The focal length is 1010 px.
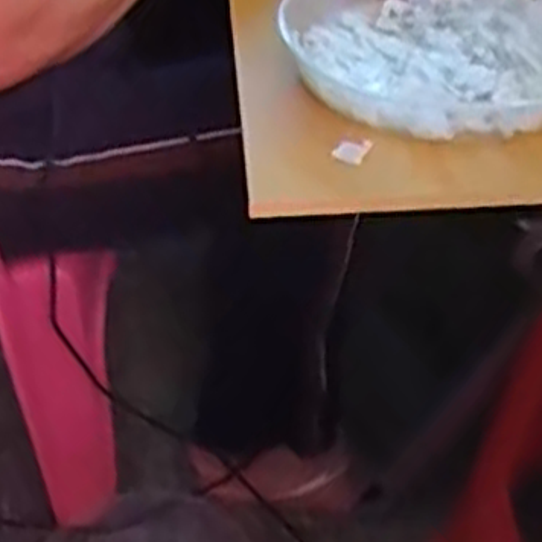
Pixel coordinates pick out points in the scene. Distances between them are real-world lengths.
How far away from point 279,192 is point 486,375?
43.7 centimetres

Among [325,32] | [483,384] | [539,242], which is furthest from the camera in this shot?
[483,384]

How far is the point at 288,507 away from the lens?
1.221 meters

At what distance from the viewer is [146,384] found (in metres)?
1.498

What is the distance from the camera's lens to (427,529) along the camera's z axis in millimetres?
1158

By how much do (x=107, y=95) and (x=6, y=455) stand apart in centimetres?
64.9

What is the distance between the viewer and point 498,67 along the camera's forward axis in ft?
2.530

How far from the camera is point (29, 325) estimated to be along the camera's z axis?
3.565 ft

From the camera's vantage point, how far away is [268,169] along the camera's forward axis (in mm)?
710

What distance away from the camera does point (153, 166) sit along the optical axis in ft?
3.553

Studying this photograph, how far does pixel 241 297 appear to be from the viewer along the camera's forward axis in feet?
4.343

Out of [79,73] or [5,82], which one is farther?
[79,73]

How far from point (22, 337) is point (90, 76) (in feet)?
0.981

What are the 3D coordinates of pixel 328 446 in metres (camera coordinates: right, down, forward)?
(0.069, 0.213, 1.212)

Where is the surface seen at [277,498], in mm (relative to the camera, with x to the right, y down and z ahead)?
(8, 279, 1224)

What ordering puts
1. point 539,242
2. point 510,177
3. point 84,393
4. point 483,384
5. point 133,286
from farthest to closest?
point 133,286 → point 84,393 → point 483,384 → point 539,242 → point 510,177

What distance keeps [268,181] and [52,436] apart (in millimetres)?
611

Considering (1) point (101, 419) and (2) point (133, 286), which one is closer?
(1) point (101, 419)

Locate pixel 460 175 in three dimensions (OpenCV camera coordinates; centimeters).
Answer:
(12.8, -6.4, 69.0)

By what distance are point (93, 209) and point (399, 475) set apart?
1.505 feet

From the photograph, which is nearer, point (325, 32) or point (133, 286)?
point (325, 32)

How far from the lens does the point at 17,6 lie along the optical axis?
823 millimetres

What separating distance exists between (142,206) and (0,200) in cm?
21.8
